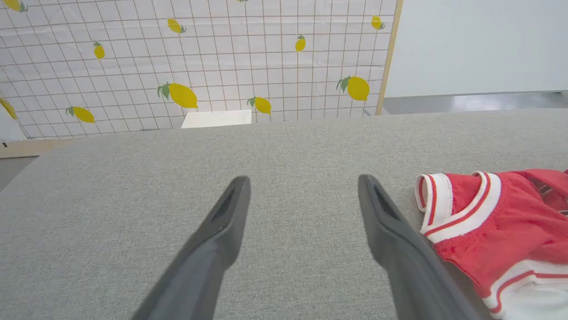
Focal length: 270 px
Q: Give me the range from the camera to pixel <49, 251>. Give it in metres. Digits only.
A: 0.26
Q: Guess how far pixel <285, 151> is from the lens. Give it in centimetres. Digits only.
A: 37
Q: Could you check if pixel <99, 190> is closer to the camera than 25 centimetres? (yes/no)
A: No
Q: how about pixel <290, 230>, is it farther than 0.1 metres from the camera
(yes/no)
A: Yes
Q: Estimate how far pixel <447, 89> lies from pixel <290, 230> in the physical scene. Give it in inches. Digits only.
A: 49
